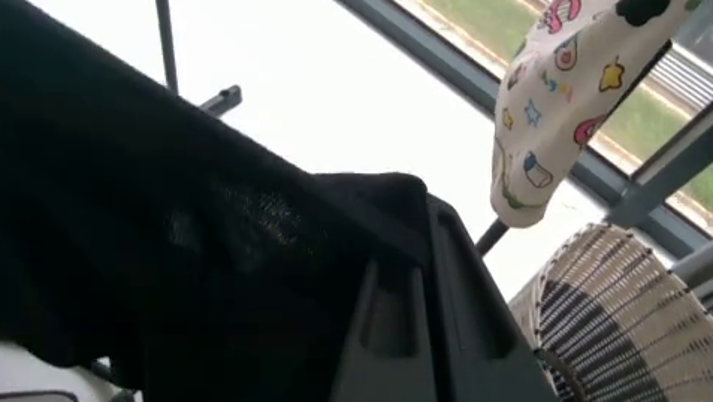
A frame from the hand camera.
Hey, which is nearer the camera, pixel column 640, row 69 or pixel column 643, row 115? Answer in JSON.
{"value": "pixel column 640, row 69"}

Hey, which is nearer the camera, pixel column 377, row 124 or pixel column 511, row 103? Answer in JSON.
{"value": "pixel column 511, row 103"}

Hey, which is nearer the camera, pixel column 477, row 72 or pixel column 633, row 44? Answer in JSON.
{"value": "pixel column 633, row 44"}

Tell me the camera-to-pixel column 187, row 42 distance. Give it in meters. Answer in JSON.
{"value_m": 1.39}

